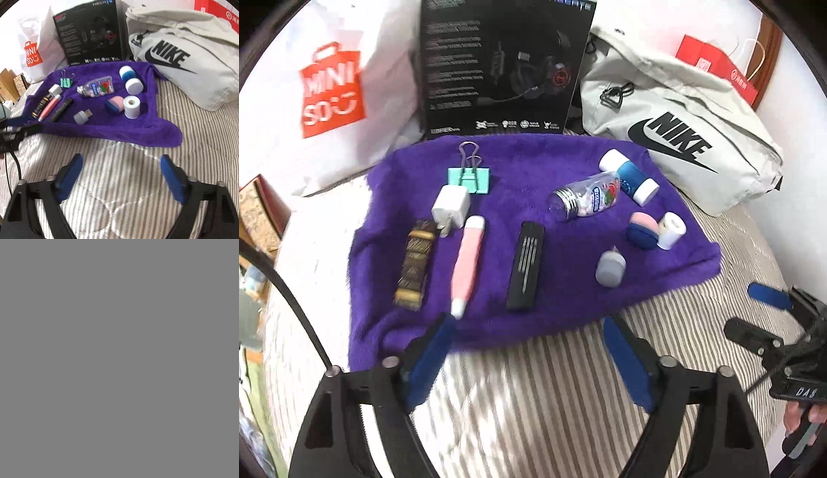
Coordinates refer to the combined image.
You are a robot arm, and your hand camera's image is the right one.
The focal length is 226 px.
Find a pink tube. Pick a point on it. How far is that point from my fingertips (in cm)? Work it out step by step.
Where the fingertips would meet: pixel (529, 314), depth ≈ 13.1 cm
Pink tube: pixel (467, 260), depth ≈ 17.0 cm
Ahead = object depth - fingertip depth = 17.0 - 13.1 = 3.9 cm
Right of the fingertips ≈ -4.8 cm
Down from the fingertips ≈ -3.0 cm
Total distance = √(ahead² + right² + down²) = √(3.9² + (-4.8)² + (-3.0)²) = 6.9 cm
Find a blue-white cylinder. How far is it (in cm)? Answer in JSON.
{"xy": [628, 178], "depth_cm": 23.7}
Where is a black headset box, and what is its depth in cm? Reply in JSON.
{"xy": [495, 70], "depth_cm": 20.9}
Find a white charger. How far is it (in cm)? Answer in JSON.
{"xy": [452, 206], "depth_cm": 17.8}
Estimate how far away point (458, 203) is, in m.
0.180
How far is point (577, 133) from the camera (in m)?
0.337
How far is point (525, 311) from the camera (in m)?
0.167
